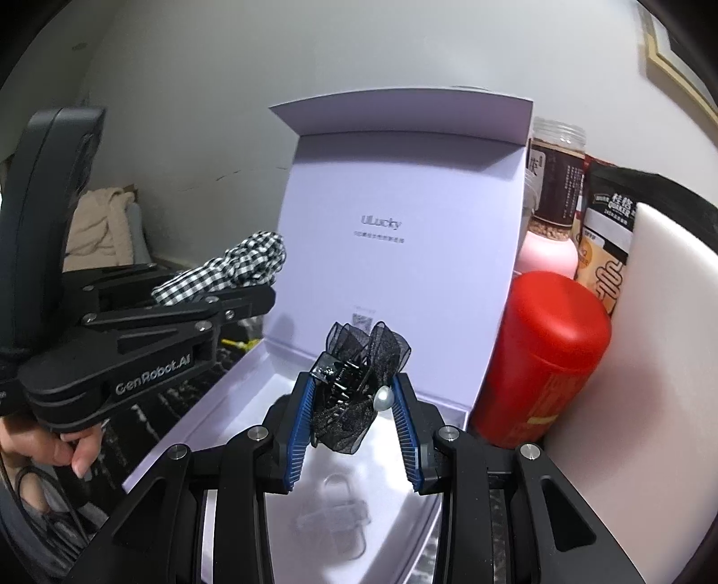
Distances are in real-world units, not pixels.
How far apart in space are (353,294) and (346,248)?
0.041 m

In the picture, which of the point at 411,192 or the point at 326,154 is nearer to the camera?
the point at 411,192

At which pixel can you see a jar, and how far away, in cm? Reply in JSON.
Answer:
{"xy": [556, 179], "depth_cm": 18.2}

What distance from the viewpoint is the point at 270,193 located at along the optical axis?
0.494 m

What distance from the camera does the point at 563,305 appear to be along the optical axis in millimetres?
159

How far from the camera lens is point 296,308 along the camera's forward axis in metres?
0.267

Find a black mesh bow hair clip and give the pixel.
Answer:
[354,373]

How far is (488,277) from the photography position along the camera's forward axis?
0.190 meters

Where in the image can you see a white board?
[650, 359]

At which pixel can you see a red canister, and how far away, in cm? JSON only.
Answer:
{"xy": [543, 359], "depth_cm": 15.4}

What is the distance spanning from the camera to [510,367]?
7.20 inches

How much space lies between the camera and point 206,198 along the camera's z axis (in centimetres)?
59.6

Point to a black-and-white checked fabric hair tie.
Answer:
(233,265)

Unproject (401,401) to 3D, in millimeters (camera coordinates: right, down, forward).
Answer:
(18, 35, 98)

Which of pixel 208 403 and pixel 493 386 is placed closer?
pixel 493 386

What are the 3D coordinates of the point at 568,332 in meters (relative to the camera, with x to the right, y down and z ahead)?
(0.143, 0.017, 0.143)

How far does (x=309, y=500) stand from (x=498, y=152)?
0.333 metres

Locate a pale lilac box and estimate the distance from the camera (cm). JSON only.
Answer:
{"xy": [215, 426], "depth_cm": 24.0}

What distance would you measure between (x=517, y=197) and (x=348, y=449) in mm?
205

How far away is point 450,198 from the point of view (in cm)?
19.7

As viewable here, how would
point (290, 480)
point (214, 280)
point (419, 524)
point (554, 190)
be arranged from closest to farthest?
point (290, 480)
point (214, 280)
point (419, 524)
point (554, 190)

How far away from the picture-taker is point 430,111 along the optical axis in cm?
16.8

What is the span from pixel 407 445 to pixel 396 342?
0.053m
